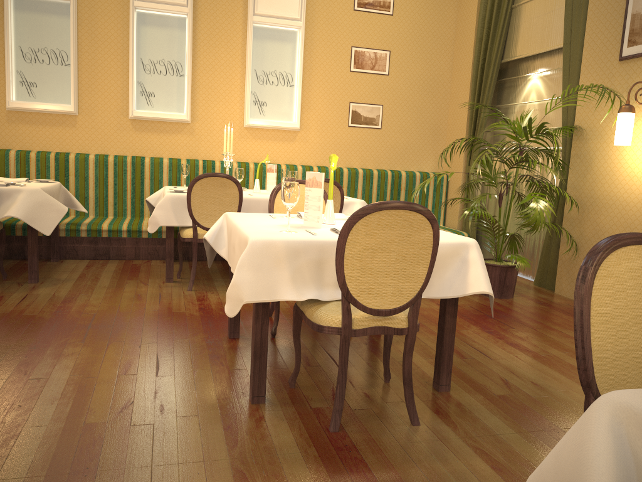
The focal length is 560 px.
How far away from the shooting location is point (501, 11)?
20.1 feet

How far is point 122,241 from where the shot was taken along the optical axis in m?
5.53

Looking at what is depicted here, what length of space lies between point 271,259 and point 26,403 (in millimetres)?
1208

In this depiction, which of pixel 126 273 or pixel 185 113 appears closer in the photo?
pixel 126 273

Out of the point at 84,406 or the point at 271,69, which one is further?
the point at 271,69

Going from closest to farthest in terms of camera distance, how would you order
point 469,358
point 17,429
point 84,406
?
point 17,429
point 84,406
point 469,358

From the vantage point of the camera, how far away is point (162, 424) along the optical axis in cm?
224

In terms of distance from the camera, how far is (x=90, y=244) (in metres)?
5.45

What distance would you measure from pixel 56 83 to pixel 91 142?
0.70 meters

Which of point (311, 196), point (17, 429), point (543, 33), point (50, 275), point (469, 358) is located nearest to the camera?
point (17, 429)

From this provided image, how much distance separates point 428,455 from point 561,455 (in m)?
1.32

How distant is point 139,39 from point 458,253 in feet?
16.2

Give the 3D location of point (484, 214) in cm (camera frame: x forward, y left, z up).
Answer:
(456, -135, 22)

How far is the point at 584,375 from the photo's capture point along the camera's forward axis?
131 centimetres

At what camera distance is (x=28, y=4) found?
577 cm

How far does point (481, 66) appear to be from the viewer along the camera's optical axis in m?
6.37

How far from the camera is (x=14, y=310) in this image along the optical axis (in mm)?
3654

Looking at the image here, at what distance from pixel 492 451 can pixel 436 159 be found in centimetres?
541

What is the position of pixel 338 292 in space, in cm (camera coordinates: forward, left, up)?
(243, -8, -23)

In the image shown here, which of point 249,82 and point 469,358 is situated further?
point 249,82

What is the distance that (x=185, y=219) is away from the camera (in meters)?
4.58

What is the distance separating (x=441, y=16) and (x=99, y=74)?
411 centimetres

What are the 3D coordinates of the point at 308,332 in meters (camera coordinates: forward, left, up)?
(3.54, 0.08, -0.59)
